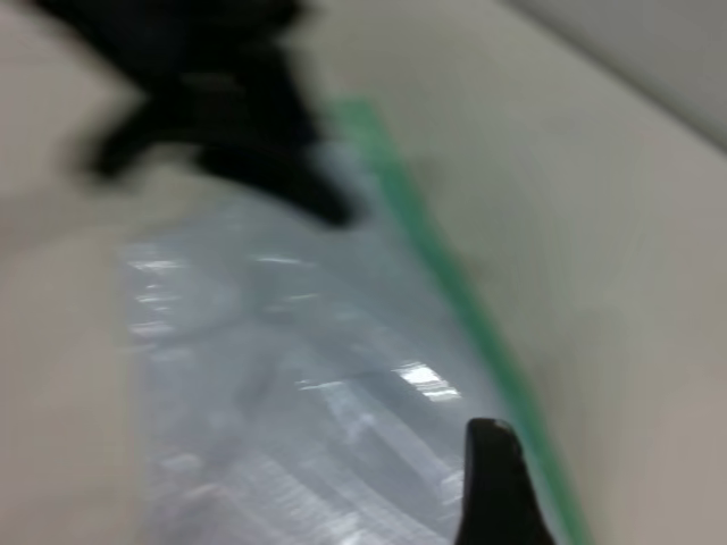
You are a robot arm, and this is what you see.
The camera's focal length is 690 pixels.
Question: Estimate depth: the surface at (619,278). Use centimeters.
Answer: about 37.9 centimeters

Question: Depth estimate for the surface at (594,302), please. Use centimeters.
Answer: about 37.6 centimeters

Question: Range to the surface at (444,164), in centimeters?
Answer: about 43.7 centimeters

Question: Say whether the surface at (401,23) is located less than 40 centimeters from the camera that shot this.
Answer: no

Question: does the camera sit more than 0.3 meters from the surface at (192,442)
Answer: yes

